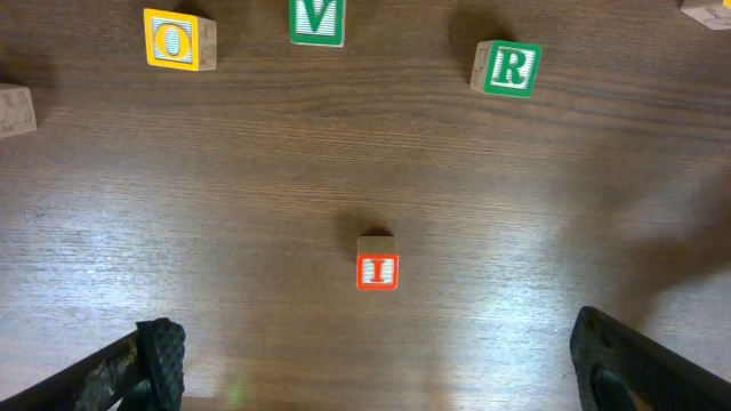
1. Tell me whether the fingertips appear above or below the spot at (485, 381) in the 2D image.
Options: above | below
above
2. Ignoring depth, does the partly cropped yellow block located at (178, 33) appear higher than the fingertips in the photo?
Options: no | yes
yes
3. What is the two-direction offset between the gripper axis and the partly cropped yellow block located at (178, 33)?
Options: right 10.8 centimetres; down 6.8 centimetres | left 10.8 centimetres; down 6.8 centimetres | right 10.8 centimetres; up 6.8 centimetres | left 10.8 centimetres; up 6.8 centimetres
left 10.8 centimetres; up 6.8 centimetres
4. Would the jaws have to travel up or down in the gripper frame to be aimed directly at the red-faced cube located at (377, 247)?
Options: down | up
down
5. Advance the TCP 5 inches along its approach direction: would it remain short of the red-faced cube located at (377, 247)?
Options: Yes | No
Yes
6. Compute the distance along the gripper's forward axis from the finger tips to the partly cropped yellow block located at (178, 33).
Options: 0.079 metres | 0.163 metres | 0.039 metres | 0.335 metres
0.163 metres
